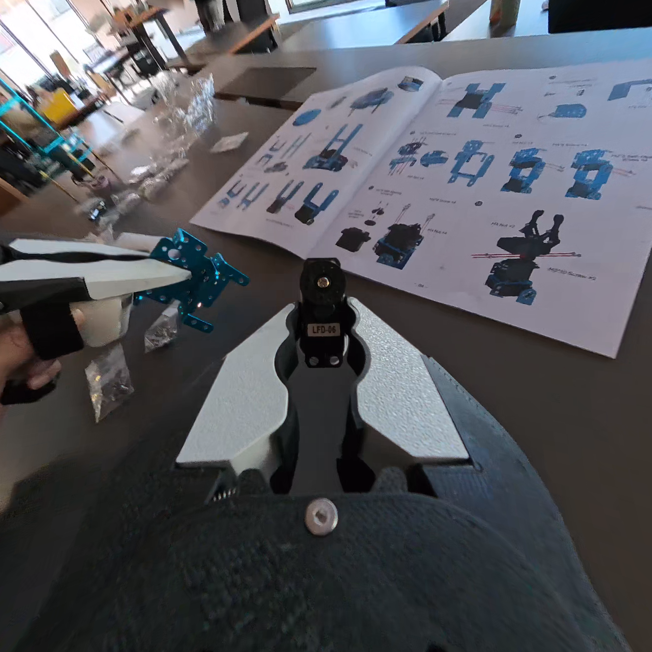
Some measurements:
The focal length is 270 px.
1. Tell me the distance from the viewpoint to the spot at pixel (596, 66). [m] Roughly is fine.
0.24 metres
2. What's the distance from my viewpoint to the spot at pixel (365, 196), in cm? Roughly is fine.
26 centimetres
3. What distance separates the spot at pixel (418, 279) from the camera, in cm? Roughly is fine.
20 centimetres
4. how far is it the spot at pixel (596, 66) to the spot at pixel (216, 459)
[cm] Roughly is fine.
42 centimetres
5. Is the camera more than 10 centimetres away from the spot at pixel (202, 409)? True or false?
false
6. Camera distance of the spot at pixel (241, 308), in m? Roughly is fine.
0.24 metres
